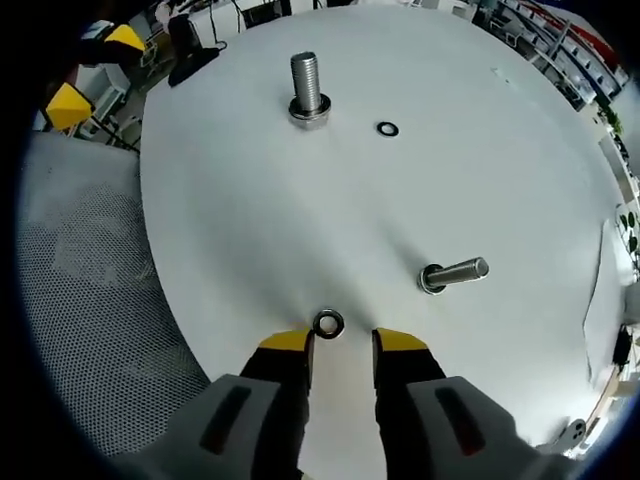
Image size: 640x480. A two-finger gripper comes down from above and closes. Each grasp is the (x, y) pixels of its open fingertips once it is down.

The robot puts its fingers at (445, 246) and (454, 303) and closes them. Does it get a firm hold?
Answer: Yes

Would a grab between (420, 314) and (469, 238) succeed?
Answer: Yes

